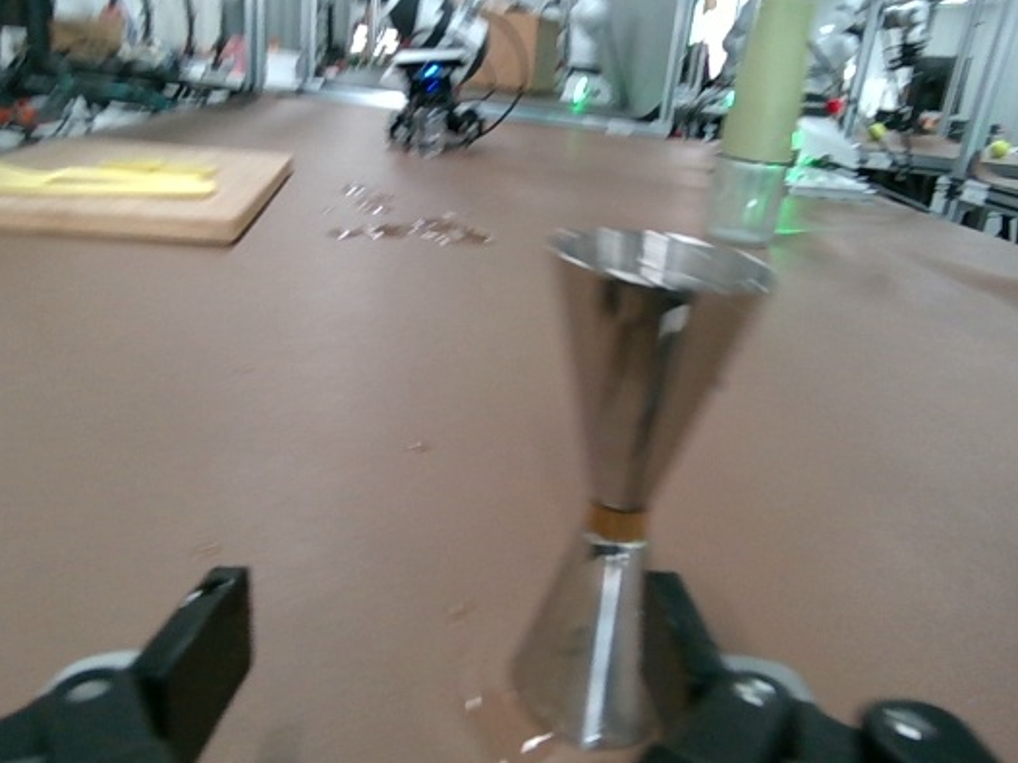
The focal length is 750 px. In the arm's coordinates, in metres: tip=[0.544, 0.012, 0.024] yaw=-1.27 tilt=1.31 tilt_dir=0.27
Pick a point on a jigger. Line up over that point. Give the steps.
Jigger: at (644, 476)
Going straight down, the gripper lands at: (437, 720)
Error right in the picture ≈ 0.046 m
Error up in the picture ≈ 0.027 m
Picture right, in the arm's axes = (cos(yaw), sin(yaw)) = (cos(-1.27), sin(-1.27)) = (0.296, -0.955)
Picture up, in the arm's axes = (-sin(yaw), cos(yaw)) = (0.955, 0.296)
Move = error right × picture right + error up × picture up = 0.046 × (0.296, -0.955) + 0.027 × (0.955, 0.296) = (0.039, -0.036) m
Target = tip + move = (0.544, 0.012) + (0.039, -0.036) = (0.583, -0.024) m
Distance to move = √(0.039² + (-0.036)²) = 0.053 m
Lined up before the move (within 0.02 m)? 0.053 ≥ 0.02, so no
